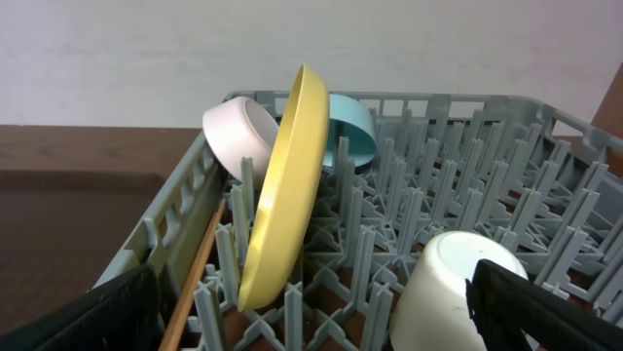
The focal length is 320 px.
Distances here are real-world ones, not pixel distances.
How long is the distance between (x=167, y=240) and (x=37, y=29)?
1.713 feet

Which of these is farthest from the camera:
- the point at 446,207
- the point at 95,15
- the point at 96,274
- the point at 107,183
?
the point at 95,15

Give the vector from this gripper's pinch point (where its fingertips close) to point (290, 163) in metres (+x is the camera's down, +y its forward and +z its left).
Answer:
(-0.040, 0.068, 0.009)

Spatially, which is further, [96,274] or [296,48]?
[296,48]

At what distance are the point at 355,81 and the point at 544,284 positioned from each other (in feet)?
1.370

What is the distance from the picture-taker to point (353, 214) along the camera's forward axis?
287 mm

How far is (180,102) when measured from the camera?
0.584 metres

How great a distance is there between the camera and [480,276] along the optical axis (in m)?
0.086

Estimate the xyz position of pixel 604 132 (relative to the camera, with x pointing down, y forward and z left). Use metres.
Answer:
(-0.051, 0.381, -0.360)

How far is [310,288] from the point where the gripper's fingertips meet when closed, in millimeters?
201

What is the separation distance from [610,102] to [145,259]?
77.3 centimetres

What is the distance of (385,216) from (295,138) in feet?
0.754

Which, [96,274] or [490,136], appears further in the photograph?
[490,136]

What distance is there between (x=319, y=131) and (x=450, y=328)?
13.4cm

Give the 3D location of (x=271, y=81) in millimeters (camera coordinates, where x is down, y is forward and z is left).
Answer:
(-166, 566, 67)

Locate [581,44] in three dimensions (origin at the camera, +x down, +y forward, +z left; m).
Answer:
(-0.222, 0.538, -0.469)

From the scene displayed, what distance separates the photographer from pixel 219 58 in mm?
545

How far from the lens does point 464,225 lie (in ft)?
0.982

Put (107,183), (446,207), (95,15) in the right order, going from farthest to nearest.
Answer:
(95,15)
(107,183)
(446,207)

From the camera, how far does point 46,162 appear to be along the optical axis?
48.9 cm

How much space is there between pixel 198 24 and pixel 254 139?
296 millimetres

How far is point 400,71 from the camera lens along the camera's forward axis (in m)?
0.564

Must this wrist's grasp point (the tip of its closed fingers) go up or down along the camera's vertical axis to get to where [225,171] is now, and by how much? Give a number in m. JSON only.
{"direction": "up", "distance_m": 0.039}

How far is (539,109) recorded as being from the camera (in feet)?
1.591

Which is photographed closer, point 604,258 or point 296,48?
point 604,258

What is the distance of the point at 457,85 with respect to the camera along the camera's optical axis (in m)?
0.576

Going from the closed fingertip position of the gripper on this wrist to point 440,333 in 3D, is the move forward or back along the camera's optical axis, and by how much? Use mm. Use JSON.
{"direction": "forward", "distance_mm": 89}
